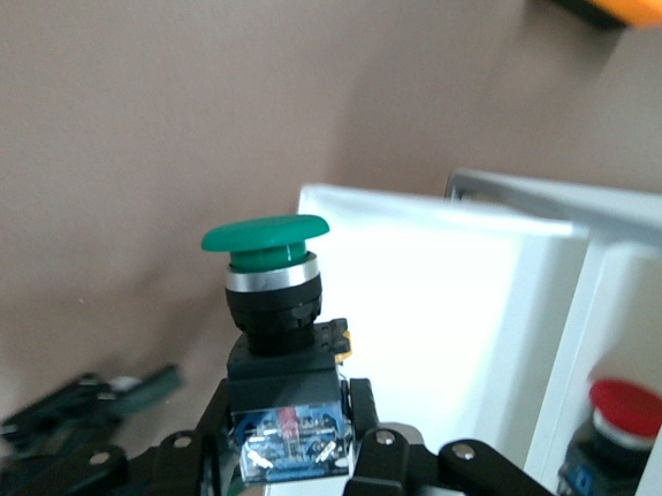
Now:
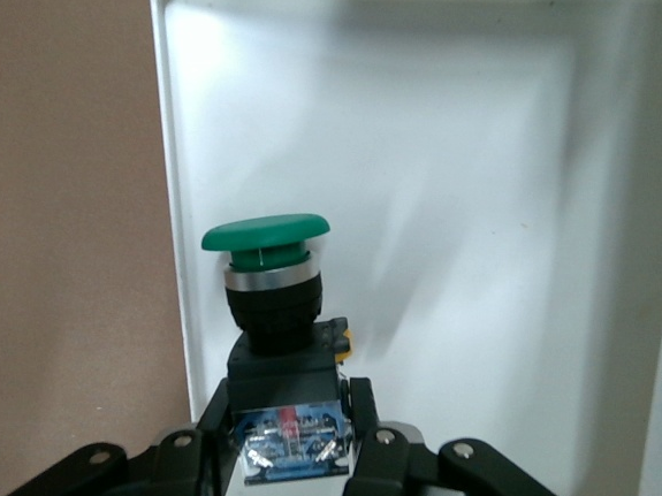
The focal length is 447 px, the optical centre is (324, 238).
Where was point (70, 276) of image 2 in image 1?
[166, 308]
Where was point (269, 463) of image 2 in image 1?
moved
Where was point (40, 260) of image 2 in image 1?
[147, 295]
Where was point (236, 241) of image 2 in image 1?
moved
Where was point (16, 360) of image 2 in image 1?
[115, 362]
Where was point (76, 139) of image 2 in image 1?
[189, 217]
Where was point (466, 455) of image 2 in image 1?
on the gripper
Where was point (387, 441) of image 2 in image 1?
on the gripper
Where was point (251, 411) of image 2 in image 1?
moved
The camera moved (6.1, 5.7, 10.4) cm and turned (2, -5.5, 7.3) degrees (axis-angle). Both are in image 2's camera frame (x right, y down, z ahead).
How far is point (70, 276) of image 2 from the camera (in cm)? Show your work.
Same point in image 1: (166, 308)
Lens distortion: small
Corrected for the turn = (166, 308) rotated by (-2, 5.5, -7.3) degrees = (223, 338)
Parallax in x = 223 - 70 = 153 px
Pixels from centre = 223 - 324 = -101 px
Depth = (focal length × move right - pixels from centre × move ahead) / parallax = (447 × 6.1 - (-101) × 10.4) / 153 = (2726.7 - (-1050.4)) / 153 = 3777.1 / 153 = 24.7 cm
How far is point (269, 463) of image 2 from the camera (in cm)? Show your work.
Same point in image 1: it moved, so can't triangulate
Depth by eye ≈ 13.6 cm
